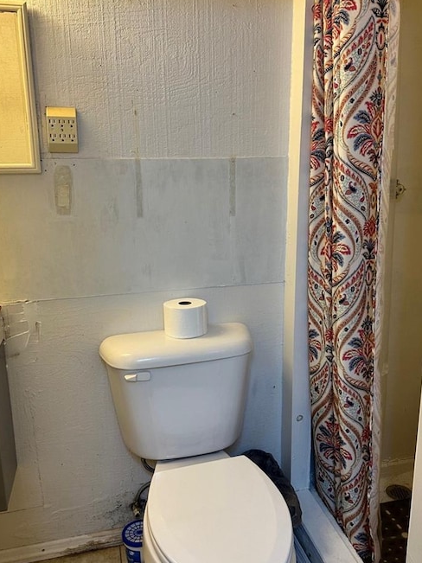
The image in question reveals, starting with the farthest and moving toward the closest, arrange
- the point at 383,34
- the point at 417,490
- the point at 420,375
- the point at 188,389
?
the point at 420,375, the point at 188,389, the point at 383,34, the point at 417,490

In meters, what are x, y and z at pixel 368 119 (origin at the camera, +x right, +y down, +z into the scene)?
(0.42, -0.43, 1.28)

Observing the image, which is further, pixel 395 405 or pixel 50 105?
pixel 395 405

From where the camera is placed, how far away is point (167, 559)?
1131 millimetres

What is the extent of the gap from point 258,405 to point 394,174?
3.05ft

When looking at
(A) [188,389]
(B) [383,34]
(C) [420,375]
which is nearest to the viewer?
(B) [383,34]

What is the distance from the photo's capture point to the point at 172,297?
1.58m

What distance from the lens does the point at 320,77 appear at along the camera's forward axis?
1407mm

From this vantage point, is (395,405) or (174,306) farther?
(395,405)

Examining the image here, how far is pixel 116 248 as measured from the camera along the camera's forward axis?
4.91 ft

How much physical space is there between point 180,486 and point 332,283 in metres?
0.71

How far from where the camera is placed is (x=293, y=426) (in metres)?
1.71

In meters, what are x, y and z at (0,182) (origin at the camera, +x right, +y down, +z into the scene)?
(-0.59, -0.28, 1.37)

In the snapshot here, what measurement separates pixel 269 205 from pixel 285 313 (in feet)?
1.23

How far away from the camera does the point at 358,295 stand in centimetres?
138

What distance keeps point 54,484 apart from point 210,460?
52cm

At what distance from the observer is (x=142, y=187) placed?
58.0 inches

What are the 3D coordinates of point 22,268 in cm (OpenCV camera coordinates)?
(-55, -4, 144)

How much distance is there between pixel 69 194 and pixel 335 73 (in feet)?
2.68

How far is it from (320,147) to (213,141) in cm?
33

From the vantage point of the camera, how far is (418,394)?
187 centimetres

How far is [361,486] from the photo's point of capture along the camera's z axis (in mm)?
1513

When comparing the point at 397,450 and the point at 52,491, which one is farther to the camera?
the point at 397,450
